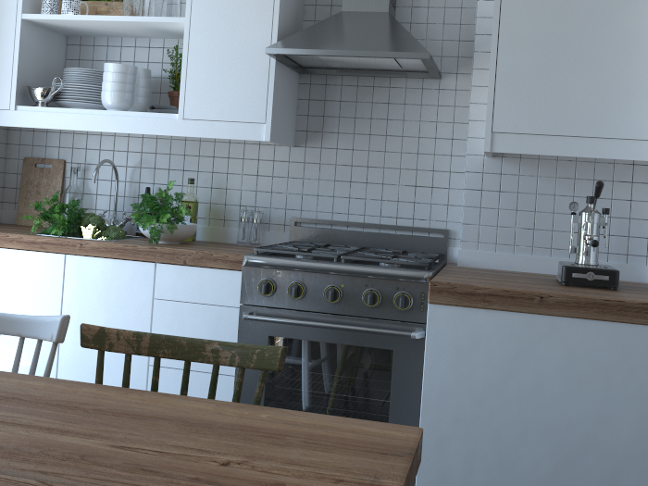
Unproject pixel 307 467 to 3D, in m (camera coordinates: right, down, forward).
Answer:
(-0.03, 0.35, 1.33)

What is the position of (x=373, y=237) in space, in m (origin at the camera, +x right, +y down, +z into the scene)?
(0.22, -0.03, 3.55)

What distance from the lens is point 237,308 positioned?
319 centimetres

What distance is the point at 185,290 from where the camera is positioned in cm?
324

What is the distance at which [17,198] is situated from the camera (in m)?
3.95

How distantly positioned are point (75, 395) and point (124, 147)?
2.35 m

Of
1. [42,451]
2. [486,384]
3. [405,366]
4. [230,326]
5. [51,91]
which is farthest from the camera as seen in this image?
[51,91]

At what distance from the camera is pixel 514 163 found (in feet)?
10.8

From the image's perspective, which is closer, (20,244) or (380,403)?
(380,403)

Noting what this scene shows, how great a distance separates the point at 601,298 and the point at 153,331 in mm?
1708

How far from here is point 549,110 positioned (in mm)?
2878

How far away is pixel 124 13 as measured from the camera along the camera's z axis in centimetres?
341

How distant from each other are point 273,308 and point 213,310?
327 millimetres

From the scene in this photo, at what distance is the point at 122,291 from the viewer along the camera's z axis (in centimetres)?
330

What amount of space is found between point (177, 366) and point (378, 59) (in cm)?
146

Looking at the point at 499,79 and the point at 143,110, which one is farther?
the point at 143,110

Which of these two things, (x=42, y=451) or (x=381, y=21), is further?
(x=381, y=21)

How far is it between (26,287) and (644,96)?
2515 mm

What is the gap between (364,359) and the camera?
2.94 meters

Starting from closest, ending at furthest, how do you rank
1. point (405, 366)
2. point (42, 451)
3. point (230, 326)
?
point (42, 451) → point (405, 366) → point (230, 326)

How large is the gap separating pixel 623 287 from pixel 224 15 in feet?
6.13

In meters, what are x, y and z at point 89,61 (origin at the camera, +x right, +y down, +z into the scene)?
(-1.12, -0.87, 3.83)

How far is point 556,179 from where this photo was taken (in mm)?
3251
